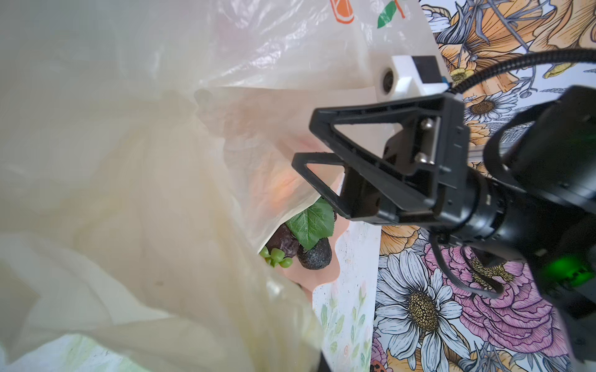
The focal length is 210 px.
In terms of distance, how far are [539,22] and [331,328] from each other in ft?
2.373

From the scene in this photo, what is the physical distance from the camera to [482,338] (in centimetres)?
58.6

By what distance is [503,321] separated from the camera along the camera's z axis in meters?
0.575

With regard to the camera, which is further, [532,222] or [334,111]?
[532,222]

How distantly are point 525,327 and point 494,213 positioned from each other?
2.296 ft

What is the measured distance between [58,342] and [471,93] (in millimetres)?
857

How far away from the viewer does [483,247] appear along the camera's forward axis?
167 mm

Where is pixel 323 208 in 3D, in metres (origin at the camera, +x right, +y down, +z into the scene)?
(0.045, 0.037, 0.284)

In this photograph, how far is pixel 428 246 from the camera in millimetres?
743

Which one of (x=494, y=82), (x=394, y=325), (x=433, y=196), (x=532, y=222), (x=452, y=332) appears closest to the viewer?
(x=433, y=196)

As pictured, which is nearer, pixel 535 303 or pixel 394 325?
pixel 535 303

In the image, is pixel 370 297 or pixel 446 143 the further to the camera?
pixel 370 297

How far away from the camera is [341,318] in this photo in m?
0.523

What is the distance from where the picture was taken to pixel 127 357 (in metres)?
0.176

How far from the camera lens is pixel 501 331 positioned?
0.570m

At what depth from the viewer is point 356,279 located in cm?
59.8

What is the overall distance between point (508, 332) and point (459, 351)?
0.132 m

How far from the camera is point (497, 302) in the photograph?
0.596m

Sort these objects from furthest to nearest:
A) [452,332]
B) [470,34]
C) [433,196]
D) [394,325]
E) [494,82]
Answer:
[394,325], [452,332], [494,82], [470,34], [433,196]

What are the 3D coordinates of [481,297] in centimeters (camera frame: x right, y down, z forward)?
(56.4, 32.7, 61.8)

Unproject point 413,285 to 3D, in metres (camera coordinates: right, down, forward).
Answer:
(0.427, 0.346, 0.724)

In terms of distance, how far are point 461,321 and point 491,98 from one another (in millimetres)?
605

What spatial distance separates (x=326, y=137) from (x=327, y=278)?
0.295 meters
